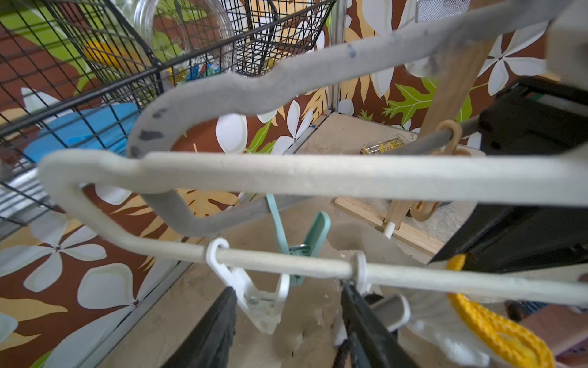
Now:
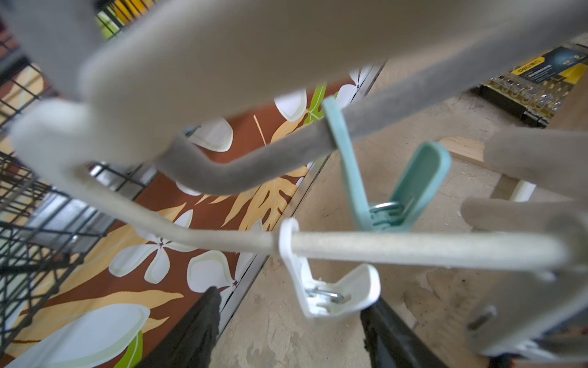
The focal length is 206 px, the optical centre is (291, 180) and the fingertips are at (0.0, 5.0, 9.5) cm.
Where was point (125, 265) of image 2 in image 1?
[4, 266]
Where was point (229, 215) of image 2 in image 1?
[146, 230]
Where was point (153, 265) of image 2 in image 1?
[39, 270]
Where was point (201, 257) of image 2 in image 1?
[102, 269]
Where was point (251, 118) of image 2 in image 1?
[191, 145]
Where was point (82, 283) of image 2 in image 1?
out of view
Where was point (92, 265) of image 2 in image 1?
out of view
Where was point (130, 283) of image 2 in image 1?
[4, 287]
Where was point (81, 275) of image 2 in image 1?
out of view
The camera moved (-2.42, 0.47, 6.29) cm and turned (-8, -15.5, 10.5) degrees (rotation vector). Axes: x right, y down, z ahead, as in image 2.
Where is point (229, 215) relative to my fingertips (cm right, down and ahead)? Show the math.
Same point in image 1: (146, 230)
Lens distortion: small
With the camera's turn undone = (146, 230) rotated by (8, 15.5, -10.5) degrees = (227, 213)
Disparity in x = 227 - 229 = -2 px, too small to triangulate
Depth ≈ 32.6 cm
Right of the camera ≈ -9.9 cm
Down from the camera ≈ 5.2 cm
From the fingertips = (right, down, depth) - fingertips = (-9.9, 5.2, 32.6) - (0.0, 5.0, 9.5) = (-9.9, 0.2, 23.1) cm
Between the fingers? no
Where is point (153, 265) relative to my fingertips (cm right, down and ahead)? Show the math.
Same point in image 1: (39, 270)
Lens distortion: small
With the camera's turn undone = (39, 270) rotated by (8, 15.5, -10.5) degrees = (165, 251)
Disparity in y = 251 - 265 = -14 px
Pixels from centre = 251 - 180 = 71 px
Depth = (focal length · move down - pixels from centre · move ahead) / disparity = (206 · 0.47 - 71 · 6.29) / (-14) = (96.82 - 446.59) / (-14) = -349.77 / (-14) = 25.0 cm
Right of the camera ≈ -16.8 cm
Down from the camera ≈ 9.6 cm
From the fingertips = (right, down, depth) - fingertips = (-16.8, 9.6, 25.0) - (0.0, 5.0, 9.5) = (-16.8, 4.6, 15.5) cm
Between the fingers? no
